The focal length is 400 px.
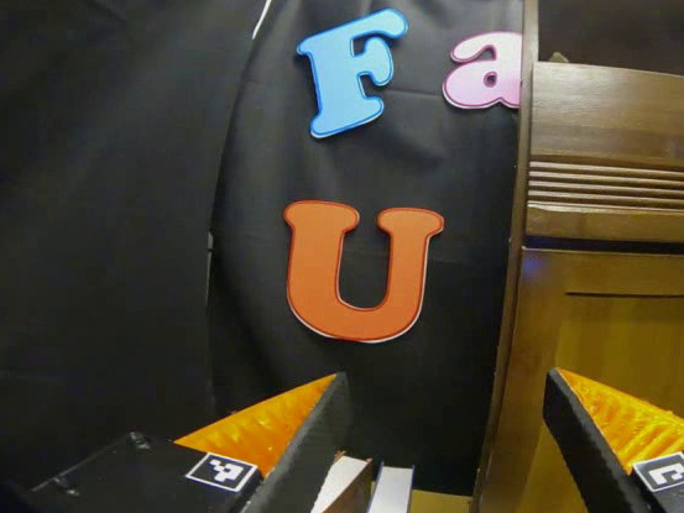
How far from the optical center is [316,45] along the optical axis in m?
0.759

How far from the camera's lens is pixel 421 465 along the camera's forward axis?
0.717 metres

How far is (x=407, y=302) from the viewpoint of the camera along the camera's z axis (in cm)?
70.9

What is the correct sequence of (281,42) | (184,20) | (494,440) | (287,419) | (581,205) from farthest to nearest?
(281,42), (184,20), (494,440), (581,205), (287,419)

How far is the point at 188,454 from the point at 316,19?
37.66 inches

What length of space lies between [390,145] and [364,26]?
33.0 centimetres

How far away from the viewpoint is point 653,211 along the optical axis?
0.184 metres

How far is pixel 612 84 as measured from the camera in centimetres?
19.7

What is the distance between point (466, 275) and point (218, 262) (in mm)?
474

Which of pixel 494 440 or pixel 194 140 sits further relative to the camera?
pixel 194 140

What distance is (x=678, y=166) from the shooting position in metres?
0.179

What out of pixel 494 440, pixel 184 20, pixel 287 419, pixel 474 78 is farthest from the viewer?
pixel 474 78

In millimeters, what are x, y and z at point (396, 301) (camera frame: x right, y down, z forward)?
(95, 93, 715)

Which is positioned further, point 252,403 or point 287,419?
point 252,403

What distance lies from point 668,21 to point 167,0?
908 millimetres

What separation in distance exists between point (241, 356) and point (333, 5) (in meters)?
0.899

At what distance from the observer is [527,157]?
22.2 centimetres

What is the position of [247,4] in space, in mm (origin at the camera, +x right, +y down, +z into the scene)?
(-244, -571, 669)

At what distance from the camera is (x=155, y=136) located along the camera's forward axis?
58.5 centimetres

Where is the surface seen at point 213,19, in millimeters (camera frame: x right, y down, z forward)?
(-289, -486, 616)

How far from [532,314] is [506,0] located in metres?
0.839

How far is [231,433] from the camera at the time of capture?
0.357 ft

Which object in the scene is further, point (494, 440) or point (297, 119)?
point (297, 119)
